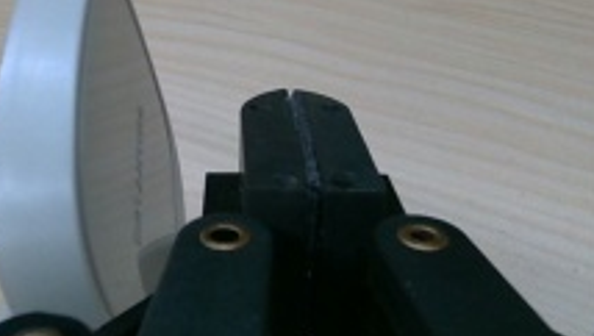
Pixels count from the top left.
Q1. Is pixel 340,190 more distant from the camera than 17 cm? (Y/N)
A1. N

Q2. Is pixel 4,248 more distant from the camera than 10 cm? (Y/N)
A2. N

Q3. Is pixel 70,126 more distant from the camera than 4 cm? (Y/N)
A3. Y

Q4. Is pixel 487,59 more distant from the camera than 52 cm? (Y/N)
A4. N

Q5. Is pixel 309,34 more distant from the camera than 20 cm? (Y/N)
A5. Y

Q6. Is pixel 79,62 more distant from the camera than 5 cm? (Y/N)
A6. Y

